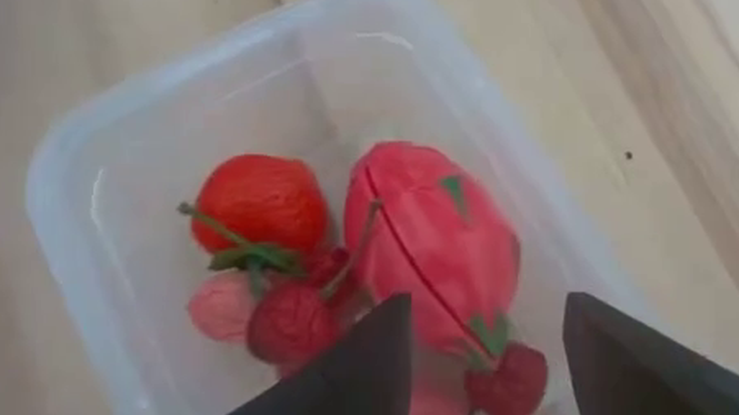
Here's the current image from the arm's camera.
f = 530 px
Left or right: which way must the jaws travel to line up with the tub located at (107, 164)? left
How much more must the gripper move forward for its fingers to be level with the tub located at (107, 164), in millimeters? 48 mm
